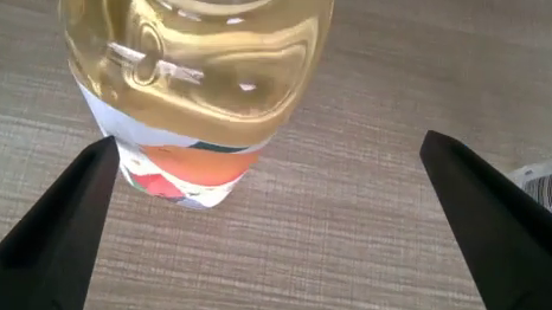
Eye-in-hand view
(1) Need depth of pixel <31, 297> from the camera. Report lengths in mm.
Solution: Maybe 64mm.
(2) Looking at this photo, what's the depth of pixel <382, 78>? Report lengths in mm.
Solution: Maybe 252mm.
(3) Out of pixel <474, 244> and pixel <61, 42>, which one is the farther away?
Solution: That's pixel <61, 42>.
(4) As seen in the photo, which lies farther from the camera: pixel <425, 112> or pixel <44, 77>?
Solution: Pixel <425, 112> is more distant.
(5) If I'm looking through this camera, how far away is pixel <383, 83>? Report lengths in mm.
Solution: The camera is 251mm from pixel <383, 83>.
